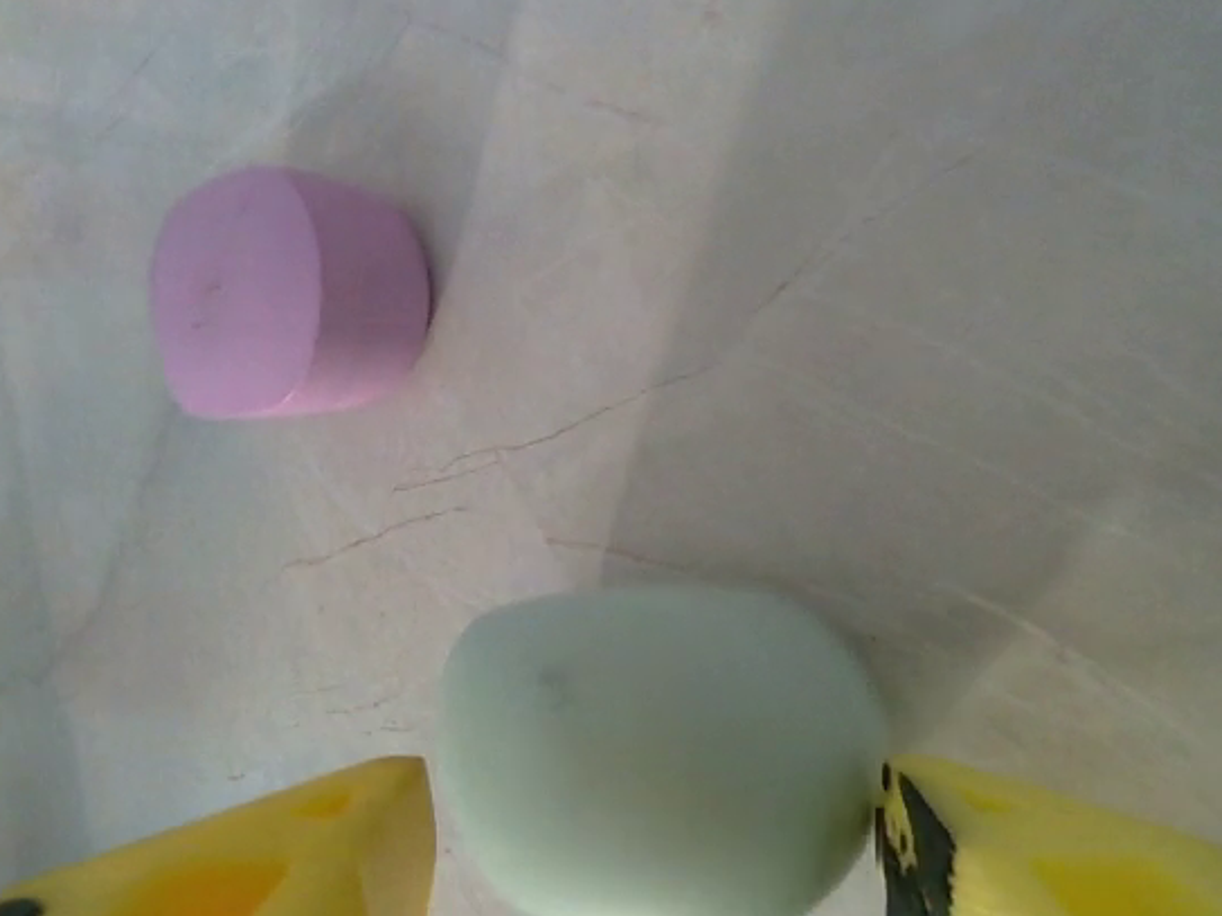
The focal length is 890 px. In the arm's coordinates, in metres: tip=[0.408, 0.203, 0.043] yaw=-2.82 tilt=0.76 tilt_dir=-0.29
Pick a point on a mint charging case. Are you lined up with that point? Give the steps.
Mint charging case: at (651, 764)
Spot straight below the gripper: (654, 802)
Error right in the image ≈ 0.000 m
Error up in the image ≈ 0.004 m
Image right, in the arm's axes = (cos(yaw), sin(yaw)) = (cos(-2.82), sin(-2.82)) = (-0.949, -0.316)
Image up, in the arm's axes = (-sin(yaw), cos(yaw)) = (0.316, -0.949)
Move = error right · image right + error up · image up = 0.000 · (-0.949, -0.316) + 0.004 · (0.316, -0.949) = (0.001, -0.004) m
Target = tip + move = (0.408, 0.203) + (0.001, -0.004) = (0.409, 0.199) m
Distance to move = √(0.001² + (-0.004)²) = 0.004 m
Lined up (within 0.02 m)? 0.004 < 0.02, so yes
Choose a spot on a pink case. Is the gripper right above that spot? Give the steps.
Pink case: at (291, 293)
Spot straight below the gripper: (654, 802)
Error right in the image ≈ -0.070 m
Error up in the image ≈ 0.060 m
Image right, in the arm's axes = (cos(yaw), sin(yaw)) = (cos(-2.82), sin(-2.82)) = (-0.949, -0.316)
Image up, in the arm's axes = (-sin(yaw), cos(yaw)) = (0.316, -0.949)
Move = error right · image right + error up · image up = -0.070 · (-0.949, -0.316) + 0.060 · (0.316, -0.949) = (0.085, -0.035) m
Target = tip + move = (0.408, 0.203) + (0.085, -0.035) = (0.493, 0.168) m
Distance to move = √(0.085² + (-0.035)²) = 0.092 m
Lined up (within 0.02 m)? 0.092 ≥ 0.02, so no
